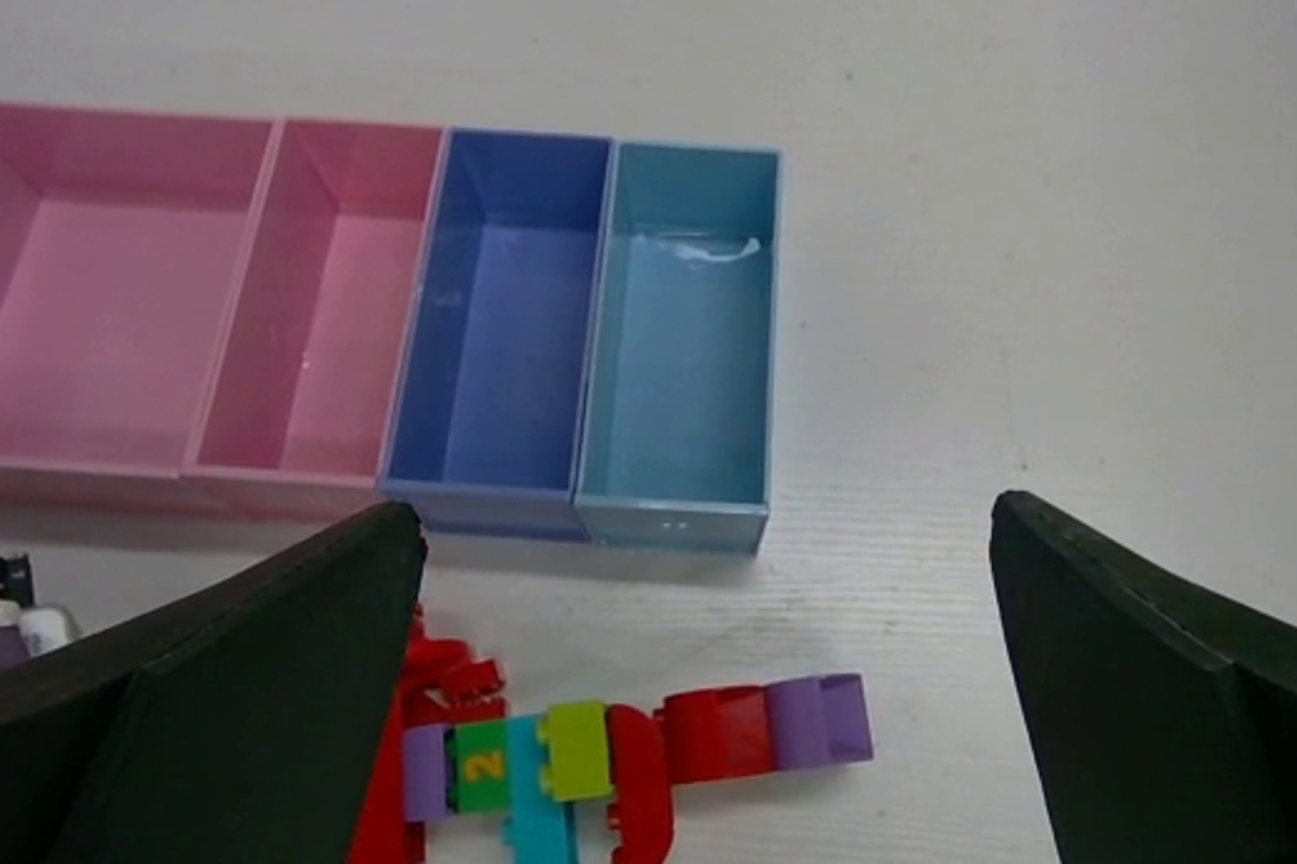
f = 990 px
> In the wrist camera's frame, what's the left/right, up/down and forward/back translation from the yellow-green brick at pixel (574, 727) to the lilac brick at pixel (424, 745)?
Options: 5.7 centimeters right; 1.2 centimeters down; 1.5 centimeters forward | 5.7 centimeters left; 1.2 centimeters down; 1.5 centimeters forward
5.7 centimeters left; 1.2 centimeters down; 1.5 centimeters forward
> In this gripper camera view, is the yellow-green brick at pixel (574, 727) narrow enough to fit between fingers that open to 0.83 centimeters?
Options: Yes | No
No
